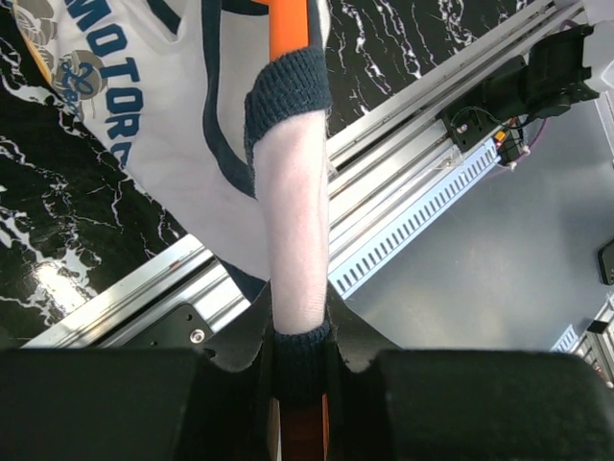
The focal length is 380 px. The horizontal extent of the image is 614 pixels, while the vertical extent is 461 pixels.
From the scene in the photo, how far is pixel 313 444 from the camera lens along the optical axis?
0.295ft

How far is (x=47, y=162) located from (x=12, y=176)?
0.092 feet

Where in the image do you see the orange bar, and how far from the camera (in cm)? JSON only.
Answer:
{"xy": [286, 24], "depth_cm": 9.5}

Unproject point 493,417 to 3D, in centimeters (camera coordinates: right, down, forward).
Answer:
(1.5, 1.5, 3.0)

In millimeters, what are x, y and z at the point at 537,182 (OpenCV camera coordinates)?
(382, -85, 617)

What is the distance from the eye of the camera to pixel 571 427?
3.0cm

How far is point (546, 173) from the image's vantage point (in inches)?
24.68

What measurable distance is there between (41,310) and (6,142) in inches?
5.82

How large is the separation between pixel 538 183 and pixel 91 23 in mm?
648

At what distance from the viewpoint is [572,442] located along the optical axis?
0.096 feet

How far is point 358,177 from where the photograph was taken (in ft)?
1.534

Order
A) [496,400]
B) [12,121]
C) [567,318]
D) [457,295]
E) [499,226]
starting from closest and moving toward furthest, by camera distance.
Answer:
1. [496,400]
2. [12,121]
3. [457,295]
4. [499,226]
5. [567,318]

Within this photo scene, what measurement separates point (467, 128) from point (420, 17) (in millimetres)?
164

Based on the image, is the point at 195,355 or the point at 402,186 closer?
the point at 195,355

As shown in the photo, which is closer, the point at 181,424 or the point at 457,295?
the point at 181,424

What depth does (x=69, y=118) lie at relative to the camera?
33.5cm

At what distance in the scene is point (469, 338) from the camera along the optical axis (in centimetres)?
55.2

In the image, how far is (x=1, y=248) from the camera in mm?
315

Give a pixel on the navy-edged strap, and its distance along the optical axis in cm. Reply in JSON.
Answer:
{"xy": [293, 96], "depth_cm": 8.3}
